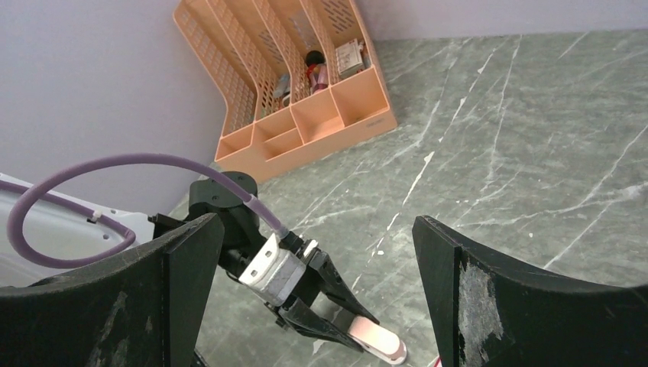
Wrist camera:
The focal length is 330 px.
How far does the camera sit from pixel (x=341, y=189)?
54.4 cm
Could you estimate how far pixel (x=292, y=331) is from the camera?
43.6 cm
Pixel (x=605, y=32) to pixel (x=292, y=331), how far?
61.9 cm
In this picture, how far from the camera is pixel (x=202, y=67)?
74.5 cm
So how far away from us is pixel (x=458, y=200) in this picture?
43.6 cm
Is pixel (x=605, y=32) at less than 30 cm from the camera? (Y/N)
N
